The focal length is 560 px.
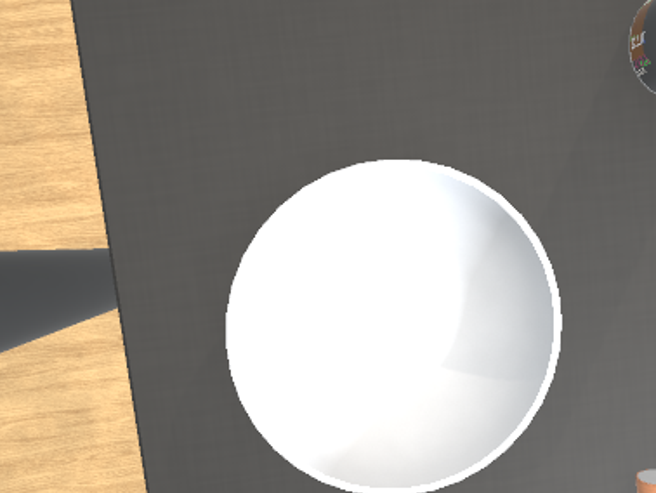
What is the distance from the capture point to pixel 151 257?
265 mm

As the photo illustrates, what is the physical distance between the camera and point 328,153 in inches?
10.66

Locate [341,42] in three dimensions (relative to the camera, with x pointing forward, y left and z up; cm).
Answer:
(27.1, -0.6, 9.3)

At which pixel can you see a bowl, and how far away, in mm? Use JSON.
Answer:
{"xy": [393, 327], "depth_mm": 269}

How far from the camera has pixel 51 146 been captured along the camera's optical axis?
2.765ft

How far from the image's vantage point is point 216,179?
26.7 centimetres

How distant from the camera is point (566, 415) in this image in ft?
0.920

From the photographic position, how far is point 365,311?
0.880ft

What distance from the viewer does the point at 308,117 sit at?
0.886 ft

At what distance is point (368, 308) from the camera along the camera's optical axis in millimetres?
268

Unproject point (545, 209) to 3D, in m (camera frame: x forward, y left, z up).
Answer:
(0.279, -0.107, 0.018)

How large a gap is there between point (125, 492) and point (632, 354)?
2.649 ft
